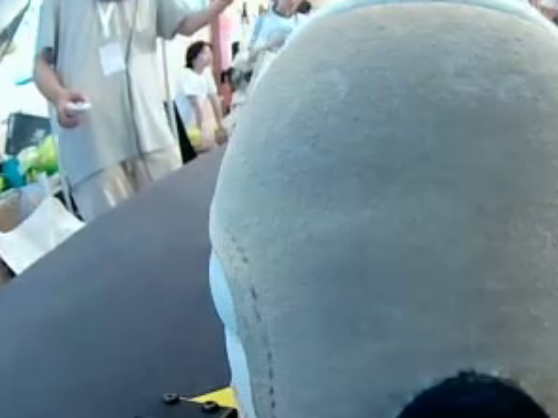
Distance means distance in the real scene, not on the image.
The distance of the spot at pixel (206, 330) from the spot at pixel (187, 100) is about 3.265m.
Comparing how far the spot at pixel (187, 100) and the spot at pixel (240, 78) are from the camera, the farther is the spot at pixel (240, 78).
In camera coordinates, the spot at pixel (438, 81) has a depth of 0.048m.
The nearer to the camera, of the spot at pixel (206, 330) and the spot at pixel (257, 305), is the spot at pixel (257, 305).
